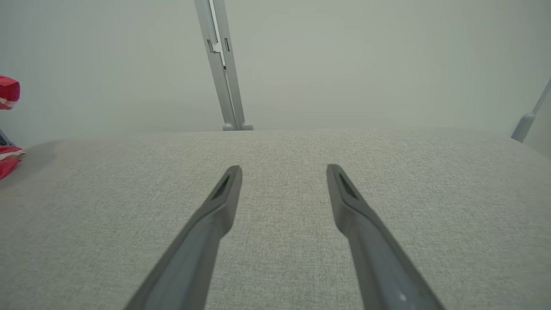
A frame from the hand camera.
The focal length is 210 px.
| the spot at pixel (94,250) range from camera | 19.5 cm |
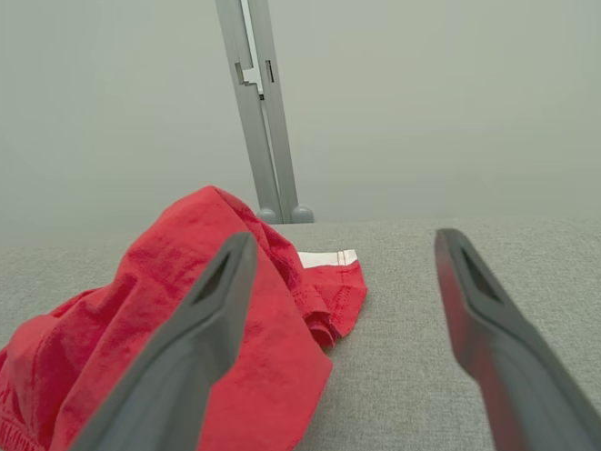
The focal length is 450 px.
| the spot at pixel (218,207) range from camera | 23.5 cm |
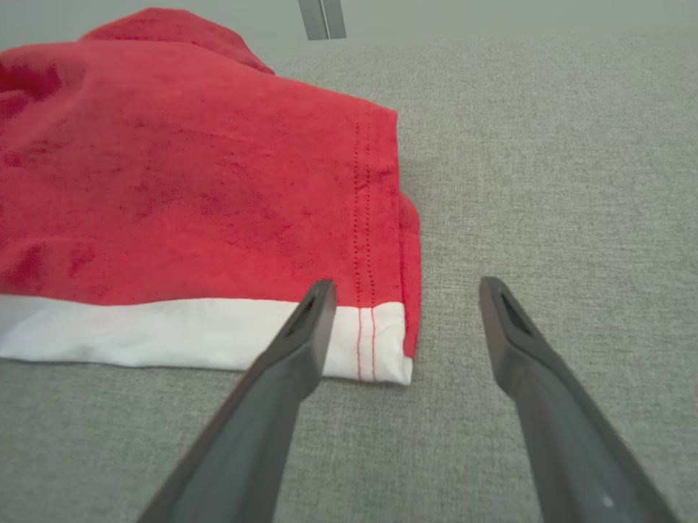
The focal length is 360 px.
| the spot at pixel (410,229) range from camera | 15.1 cm |
